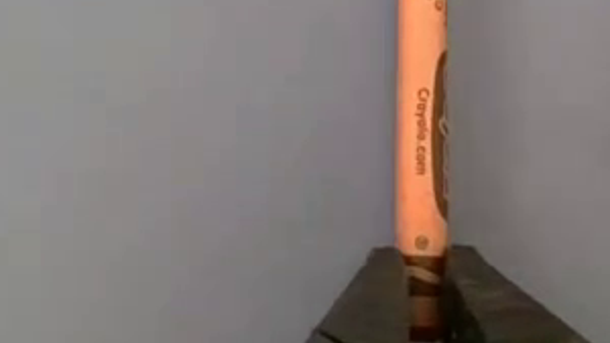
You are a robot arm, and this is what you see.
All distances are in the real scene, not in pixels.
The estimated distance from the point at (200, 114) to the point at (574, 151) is 6.9 cm.
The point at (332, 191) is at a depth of 12.1 cm.
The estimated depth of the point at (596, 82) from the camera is 11.6 cm.
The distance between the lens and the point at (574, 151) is 11.5 cm.
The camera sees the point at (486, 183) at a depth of 11.7 cm.
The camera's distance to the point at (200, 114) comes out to 12.7 cm.
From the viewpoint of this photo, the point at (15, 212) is 13.1 cm away.
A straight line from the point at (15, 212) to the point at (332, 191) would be 6.1 cm long.
